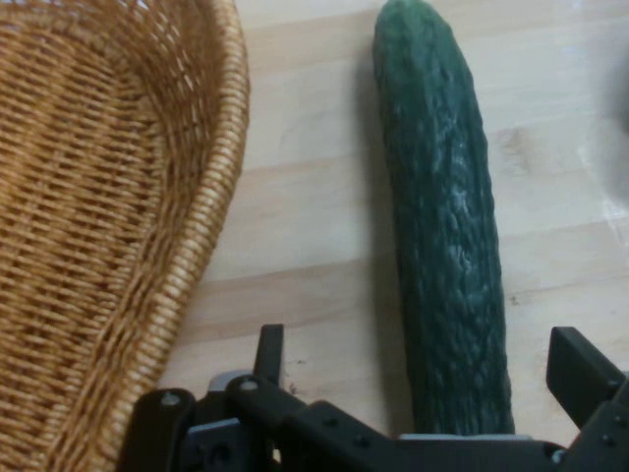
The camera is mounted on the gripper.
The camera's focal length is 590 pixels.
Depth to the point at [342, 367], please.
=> 9.2in
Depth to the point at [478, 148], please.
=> 8.6in
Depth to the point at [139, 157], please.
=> 10.2in
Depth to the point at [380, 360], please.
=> 9.2in
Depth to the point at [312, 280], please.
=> 9.6in
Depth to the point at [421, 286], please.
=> 8.2in
